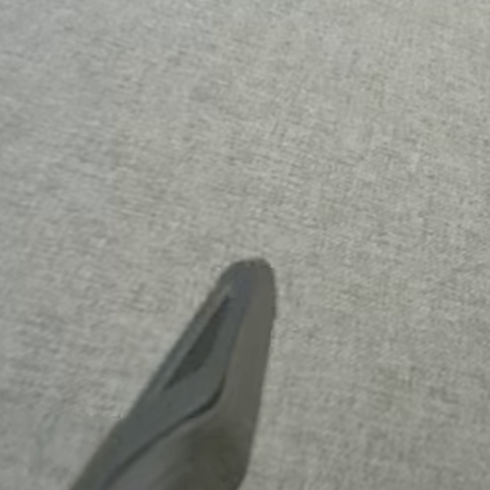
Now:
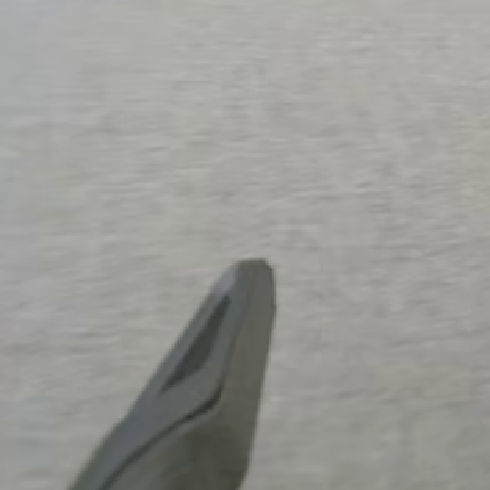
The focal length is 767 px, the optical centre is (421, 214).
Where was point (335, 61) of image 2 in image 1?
out of view
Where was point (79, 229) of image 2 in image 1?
out of view
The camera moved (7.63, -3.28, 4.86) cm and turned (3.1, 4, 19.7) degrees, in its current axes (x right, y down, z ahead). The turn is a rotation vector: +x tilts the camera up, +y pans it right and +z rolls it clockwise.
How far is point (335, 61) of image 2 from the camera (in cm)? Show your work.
Match in image 1: out of view, so can't triangulate
Depth ~ 21.2 cm
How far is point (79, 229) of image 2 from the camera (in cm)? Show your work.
Match in image 1: out of view, so can't triangulate
Depth ~ 15.5 cm
